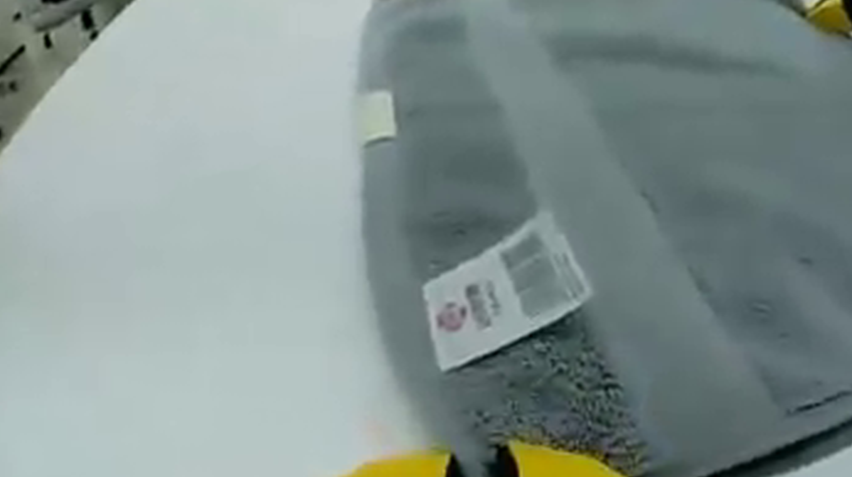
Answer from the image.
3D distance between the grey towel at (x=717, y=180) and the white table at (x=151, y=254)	23.4 cm
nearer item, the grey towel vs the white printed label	The white printed label
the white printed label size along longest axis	5.1 cm
